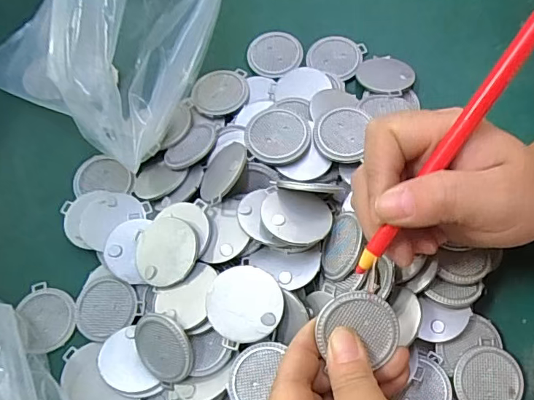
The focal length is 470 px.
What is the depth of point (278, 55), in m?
0.350
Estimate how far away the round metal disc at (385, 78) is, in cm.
33.9
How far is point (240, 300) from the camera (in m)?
0.252
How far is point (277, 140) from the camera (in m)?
0.293
